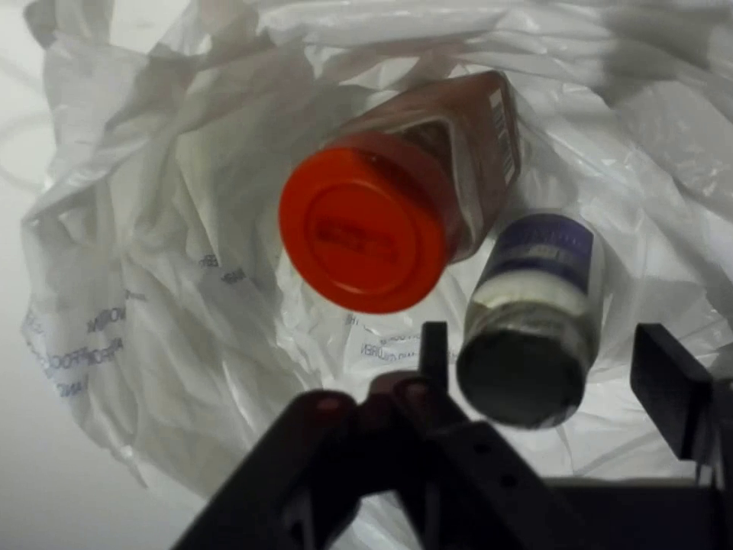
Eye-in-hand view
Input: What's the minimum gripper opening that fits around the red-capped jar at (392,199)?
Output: My estimate is 4.8 cm.
